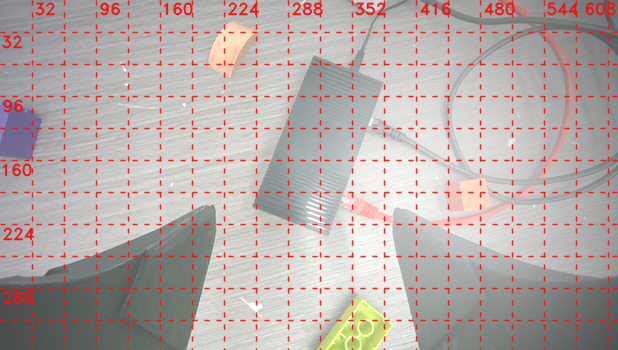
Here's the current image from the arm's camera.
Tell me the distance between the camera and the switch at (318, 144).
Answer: Somewhere near 25.9 cm.
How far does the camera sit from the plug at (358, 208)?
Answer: I'd say 26.3 cm.
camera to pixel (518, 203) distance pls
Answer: Pixel (518, 203) sits about 27.7 cm away.
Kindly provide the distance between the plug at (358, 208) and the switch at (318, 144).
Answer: About 6.2 cm, straight-line.
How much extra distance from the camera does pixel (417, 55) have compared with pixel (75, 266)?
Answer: It's 22.5 cm farther away.
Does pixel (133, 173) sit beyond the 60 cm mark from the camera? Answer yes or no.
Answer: no
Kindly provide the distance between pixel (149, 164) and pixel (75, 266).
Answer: I'd say 21.4 cm.
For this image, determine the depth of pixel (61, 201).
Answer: 26.5 cm, roughly.
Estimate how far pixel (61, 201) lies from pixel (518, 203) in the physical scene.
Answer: I get 39.8 cm.
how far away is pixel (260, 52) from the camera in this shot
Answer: About 29.4 cm from the camera.
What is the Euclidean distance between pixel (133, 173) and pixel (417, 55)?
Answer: It comes to 28.4 cm.
